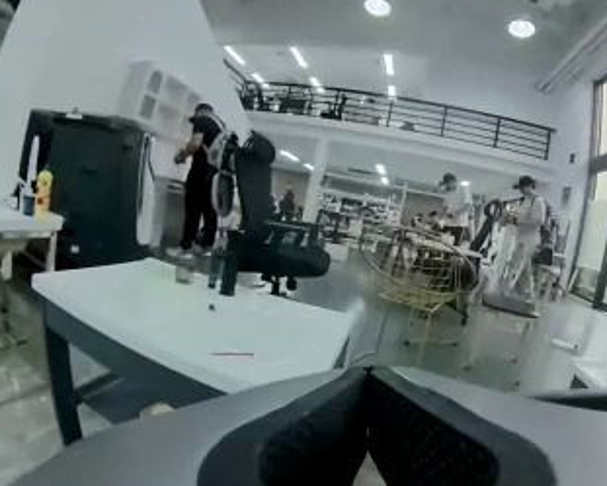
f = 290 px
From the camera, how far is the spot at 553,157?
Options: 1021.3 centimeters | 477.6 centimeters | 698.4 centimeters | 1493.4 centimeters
477.6 centimeters

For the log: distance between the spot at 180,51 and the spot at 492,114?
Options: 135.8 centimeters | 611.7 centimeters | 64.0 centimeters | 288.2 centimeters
611.7 centimeters

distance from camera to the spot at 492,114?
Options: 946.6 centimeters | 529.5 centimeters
529.5 centimeters

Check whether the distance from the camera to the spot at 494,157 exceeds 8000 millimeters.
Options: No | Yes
No

